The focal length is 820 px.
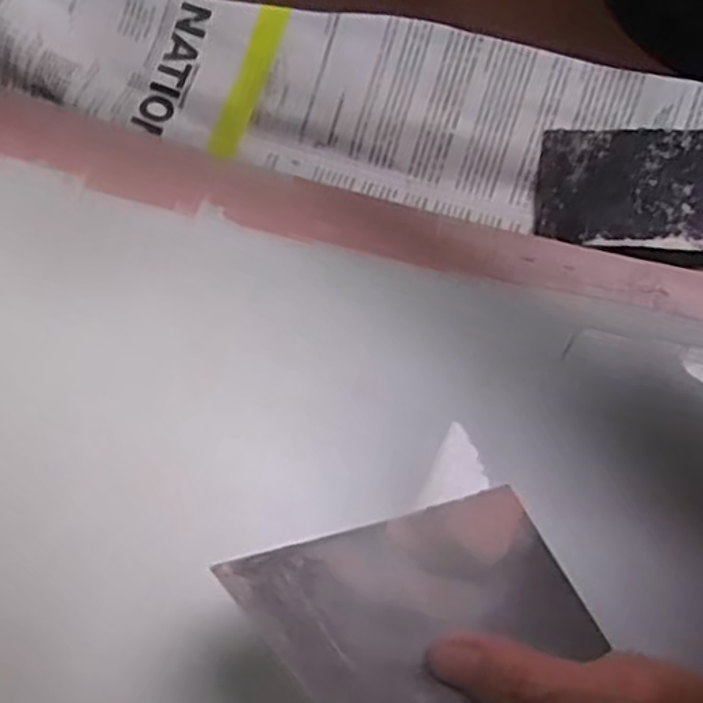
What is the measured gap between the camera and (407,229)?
0.41m

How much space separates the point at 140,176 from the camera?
0.42 m

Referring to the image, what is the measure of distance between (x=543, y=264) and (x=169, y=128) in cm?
24.0

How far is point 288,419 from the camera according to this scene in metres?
0.38

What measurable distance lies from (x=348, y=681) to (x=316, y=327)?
0.18 meters

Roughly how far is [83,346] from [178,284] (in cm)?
5.4

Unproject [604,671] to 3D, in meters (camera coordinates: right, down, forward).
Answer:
(0.078, 0.098, 0.252)

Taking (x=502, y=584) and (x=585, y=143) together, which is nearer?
(x=502, y=584)

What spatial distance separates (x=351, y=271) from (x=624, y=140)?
18.6cm

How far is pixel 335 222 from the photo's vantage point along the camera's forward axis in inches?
16.24

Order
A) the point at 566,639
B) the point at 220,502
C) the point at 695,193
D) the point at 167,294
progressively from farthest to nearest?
the point at 695,193, the point at 167,294, the point at 220,502, the point at 566,639

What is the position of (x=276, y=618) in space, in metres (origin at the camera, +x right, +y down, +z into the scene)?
(-0.024, 0.085, 0.260)

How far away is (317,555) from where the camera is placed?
0.29 metres

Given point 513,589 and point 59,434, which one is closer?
point 513,589

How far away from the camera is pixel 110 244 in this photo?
40.7 cm

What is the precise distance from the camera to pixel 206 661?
323 mm

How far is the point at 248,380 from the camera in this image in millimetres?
387

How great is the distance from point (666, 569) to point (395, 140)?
11.01 inches

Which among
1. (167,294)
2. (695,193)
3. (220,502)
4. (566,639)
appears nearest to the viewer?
(566,639)

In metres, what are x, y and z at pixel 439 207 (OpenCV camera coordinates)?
(0.052, -0.085, 0.486)

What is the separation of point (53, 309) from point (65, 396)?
46 mm

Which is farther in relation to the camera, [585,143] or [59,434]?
[585,143]

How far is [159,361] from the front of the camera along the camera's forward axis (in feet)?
1.27
